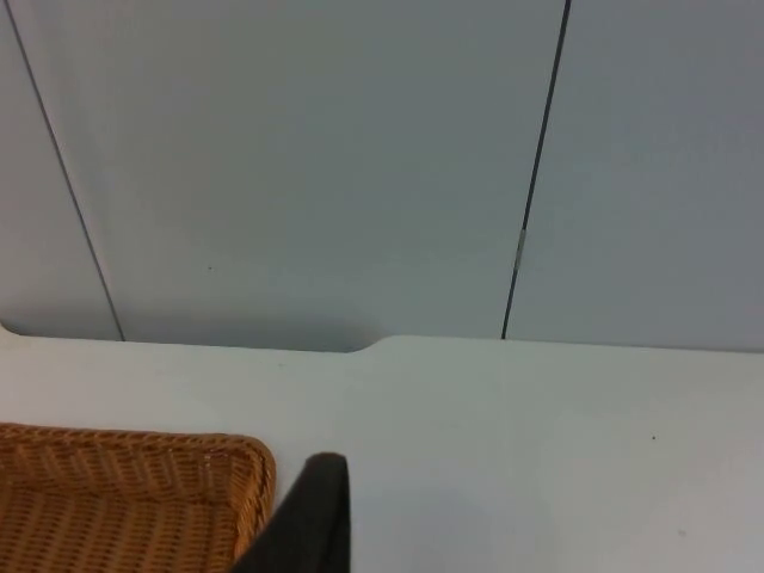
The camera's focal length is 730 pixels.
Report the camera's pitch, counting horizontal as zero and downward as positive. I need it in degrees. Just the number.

41

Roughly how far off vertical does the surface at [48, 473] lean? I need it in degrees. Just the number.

15

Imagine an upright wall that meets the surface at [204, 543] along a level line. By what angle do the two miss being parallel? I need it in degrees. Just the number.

89

